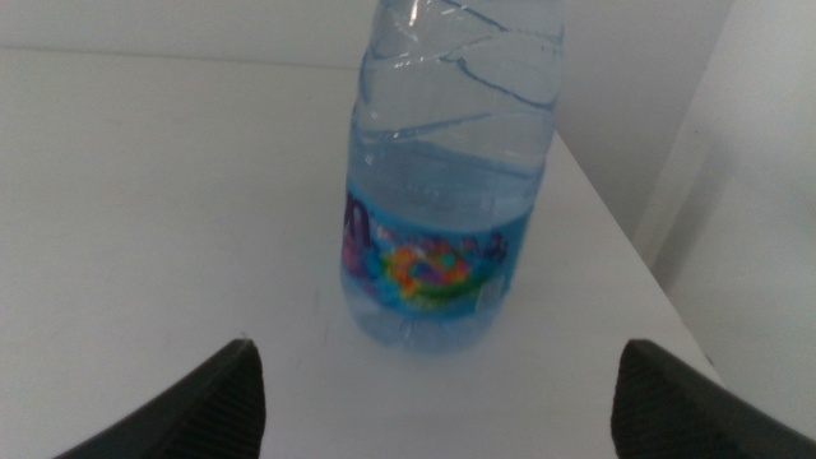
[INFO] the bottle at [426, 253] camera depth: 6.9 inches.
